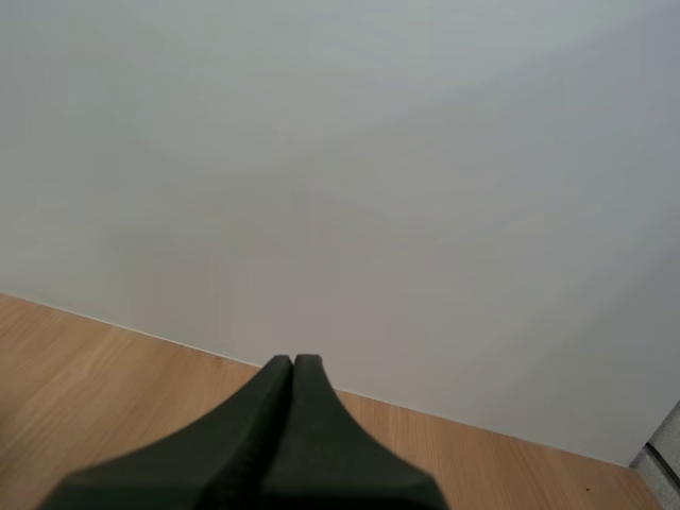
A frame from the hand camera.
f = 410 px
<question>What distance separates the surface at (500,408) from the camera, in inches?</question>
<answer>It's 19.4 in away.</answer>
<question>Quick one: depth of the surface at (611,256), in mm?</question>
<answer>It's 413 mm away.</answer>
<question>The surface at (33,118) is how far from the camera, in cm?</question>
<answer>Roughly 40.3 cm.</answer>
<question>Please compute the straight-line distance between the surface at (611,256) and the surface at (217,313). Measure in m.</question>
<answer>Close to 0.426 m.</answer>
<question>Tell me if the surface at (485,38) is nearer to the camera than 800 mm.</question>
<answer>yes</answer>
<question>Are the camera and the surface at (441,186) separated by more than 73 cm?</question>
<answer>no</answer>
